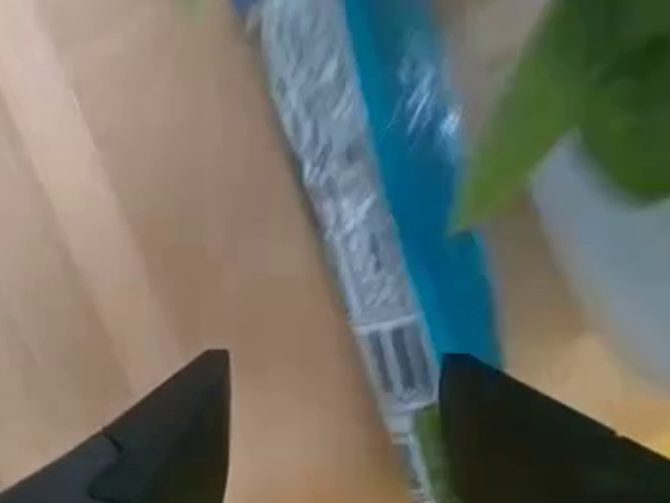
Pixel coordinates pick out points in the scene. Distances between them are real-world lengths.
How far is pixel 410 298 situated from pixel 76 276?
0.067 metres

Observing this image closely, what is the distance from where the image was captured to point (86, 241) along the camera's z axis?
0.123 m

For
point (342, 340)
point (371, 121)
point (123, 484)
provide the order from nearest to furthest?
point (123, 484)
point (371, 121)
point (342, 340)

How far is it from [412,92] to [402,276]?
0.035 m

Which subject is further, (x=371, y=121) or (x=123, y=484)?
(x=371, y=121)

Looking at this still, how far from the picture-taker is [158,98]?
0.414ft

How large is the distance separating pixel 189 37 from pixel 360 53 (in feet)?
0.120

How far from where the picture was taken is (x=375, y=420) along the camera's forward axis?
0.472 feet

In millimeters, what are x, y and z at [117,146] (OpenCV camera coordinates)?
(-44, -21, 124)

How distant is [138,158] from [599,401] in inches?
4.91

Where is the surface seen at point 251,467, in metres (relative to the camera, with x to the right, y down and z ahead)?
(-0.019, 0.048, 0.135)

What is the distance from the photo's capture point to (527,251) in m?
0.153

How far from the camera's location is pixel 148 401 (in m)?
0.081

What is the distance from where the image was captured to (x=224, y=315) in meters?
0.132

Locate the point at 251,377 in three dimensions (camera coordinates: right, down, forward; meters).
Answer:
(-0.018, 0.028, 0.135)

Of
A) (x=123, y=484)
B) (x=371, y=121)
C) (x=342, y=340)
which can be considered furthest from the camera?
(x=342, y=340)

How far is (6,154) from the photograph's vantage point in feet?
0.386

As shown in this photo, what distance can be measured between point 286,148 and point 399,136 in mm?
26

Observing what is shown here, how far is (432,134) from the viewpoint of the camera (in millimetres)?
123

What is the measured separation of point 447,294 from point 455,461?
36 mm

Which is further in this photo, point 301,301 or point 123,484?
point 301,301

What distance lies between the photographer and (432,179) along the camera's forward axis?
0.123m

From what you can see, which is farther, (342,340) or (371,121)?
(342,340)
